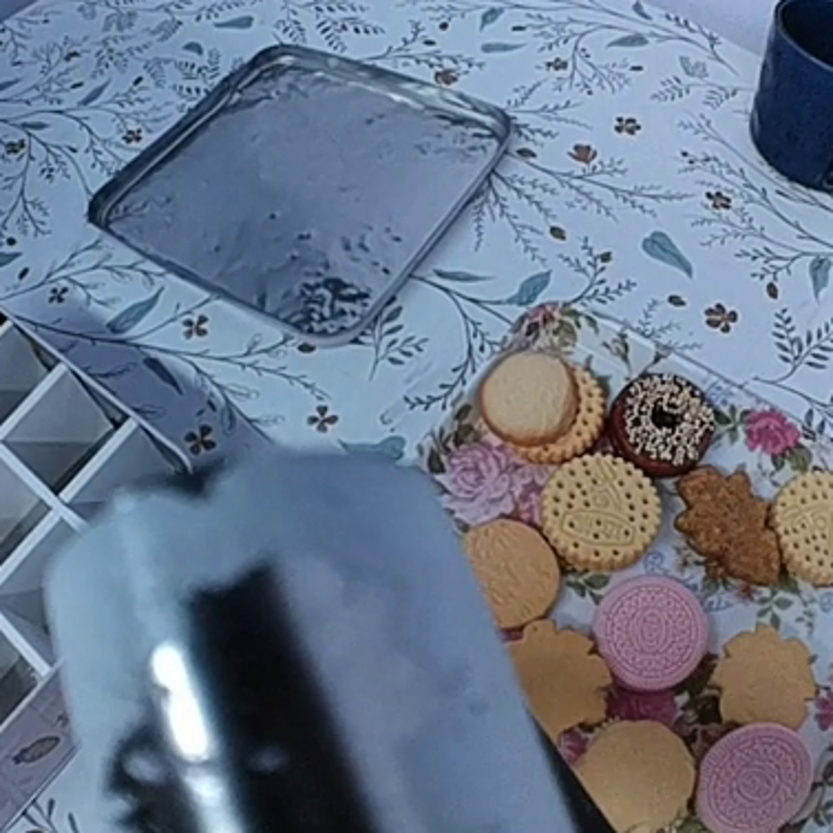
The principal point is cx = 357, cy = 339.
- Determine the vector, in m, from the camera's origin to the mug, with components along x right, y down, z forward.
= (0.231, -0.134, 0.307)
